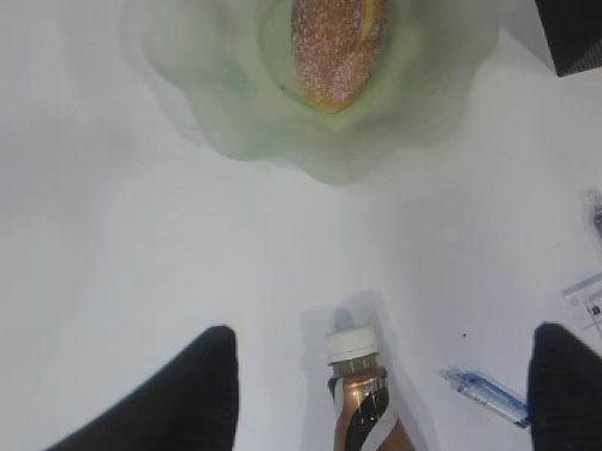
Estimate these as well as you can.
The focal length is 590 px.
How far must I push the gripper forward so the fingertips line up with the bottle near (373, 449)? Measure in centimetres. 17.1
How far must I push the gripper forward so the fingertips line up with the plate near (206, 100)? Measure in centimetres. 26.4
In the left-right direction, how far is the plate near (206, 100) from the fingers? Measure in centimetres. 10.7 left
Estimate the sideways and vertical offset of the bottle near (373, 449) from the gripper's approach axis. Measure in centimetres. 0.4 left; 18.0 down
